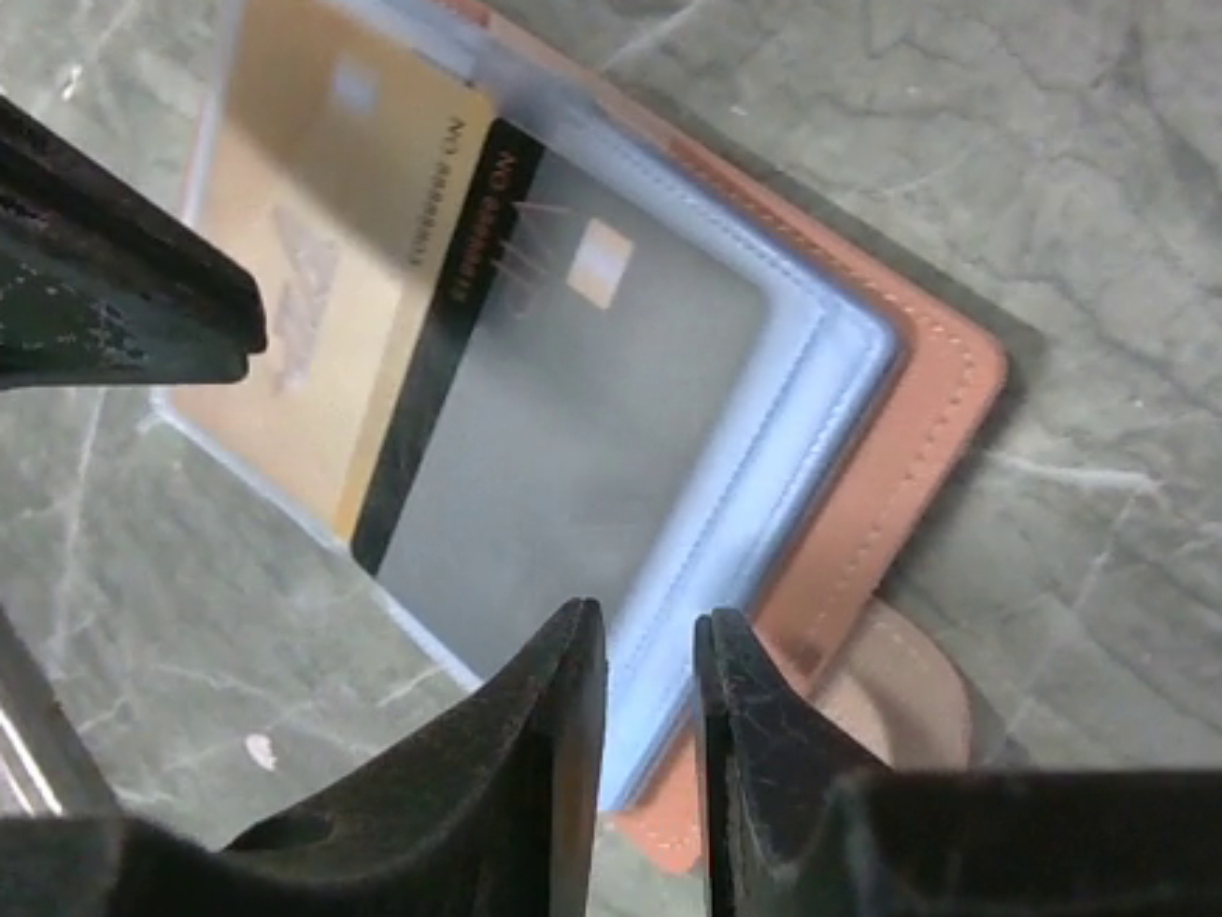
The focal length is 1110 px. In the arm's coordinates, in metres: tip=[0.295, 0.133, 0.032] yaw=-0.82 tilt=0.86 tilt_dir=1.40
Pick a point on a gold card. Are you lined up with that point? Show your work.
Gold card: at (348, 144)
Spot straight below the gripper: (717, 589)
Offset right in the picture ≈ -0.069 m
Offset up in the picture ≈ 0.064 m
Picture right, in the arm's axes = (cos(yaw), sin(yaw)) = (cos(-0.82), sin(-0.82)) = (0.682, -0.731)
Picture up, in the arm's axes = (-sin(yaw), cos(yaw)) = (0.731, 0.682)
Move = offset right · picture right + offset up · picture up = -0.069 · (0.682, -0.731) + 0.064 · (0.731, 0.682) = (0.000, 0.094) m
Goal = tip + move = (0.295, 0.133) + (0.000, 0.094) = (0.295, 0.227) m
Distance to move = √(0.000² + 0.094²) = 0.094 m
Lined up (within 0.02 m)? 0.094 ≥ 0.02, so no
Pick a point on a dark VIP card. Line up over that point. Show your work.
Dark VIP card: at (587, 343)
Spot straight below the gripper: (717, 589)
Offset right in the picture ≈ -0.022 m
Offset up in the picture ≈ 0.035 m
Picture right, in the arm's axes = (cos(yaw), sin(yaw)) = (cos(-0.82), sin(-0.82)) = (0.682, -0.731)
Picture up, in the arm's axes = (-sin(yaw), cos(yaw)) = (0.731, 0.682)
Move = offset right · picture right + offset up · picture up = -0.022 · (0.682, -0.731) + 0.035 · (0.731, 0.682) = (0.011, 0.040) m
Goal = tip + move = (0.295, 0.133) + (0.011, 0.040) = (0.306, 0.173) m
Distance to move = √(0.011² + 0.040²) = 0.041 m
Lined up before the move (within 0.02 m)? 0.041 ≥ 0.02, so no
